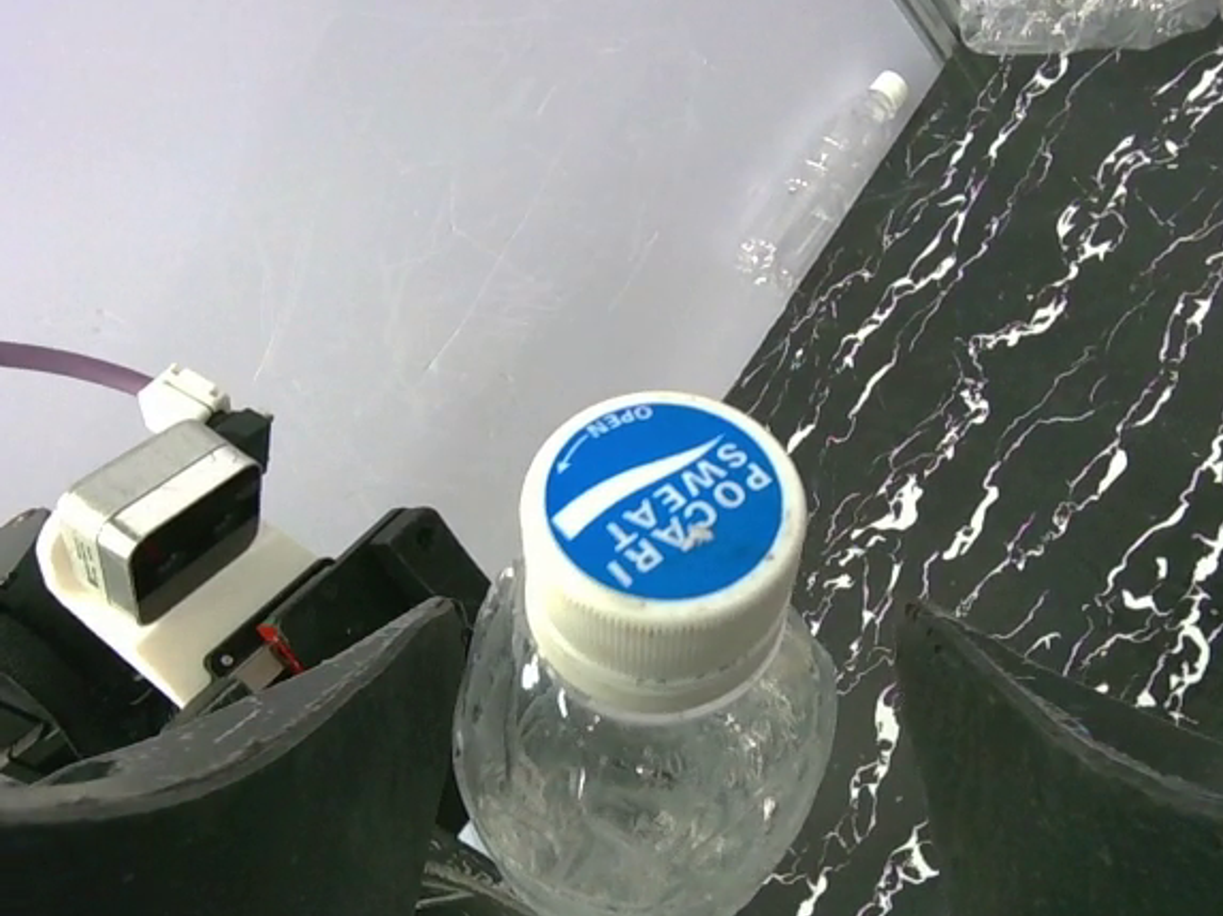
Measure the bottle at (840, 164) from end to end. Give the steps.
Real size: about 21.2 cm
Edge pixels: (754, 280), (903, 81)
Apparent size = sqrt((903 - 754)^2 + (280 - 81)^2) = 249 px
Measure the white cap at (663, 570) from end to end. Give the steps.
Real size: about 3.8 cm
Edge pixels: (663, 393), (663, 714)
Apparent size = 714 - 393 = 321 px
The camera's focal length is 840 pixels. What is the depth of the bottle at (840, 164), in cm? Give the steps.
Distance = focal length * real size / apparent size = 840 * 21.2 / 249 = 71.5 cm
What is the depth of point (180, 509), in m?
0.208
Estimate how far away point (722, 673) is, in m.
0.095
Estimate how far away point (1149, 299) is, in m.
0.481
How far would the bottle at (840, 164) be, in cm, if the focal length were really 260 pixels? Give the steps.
Distance = focal length * real size / apparent size = 260 * 21.2 / 249 = 22.1 cm
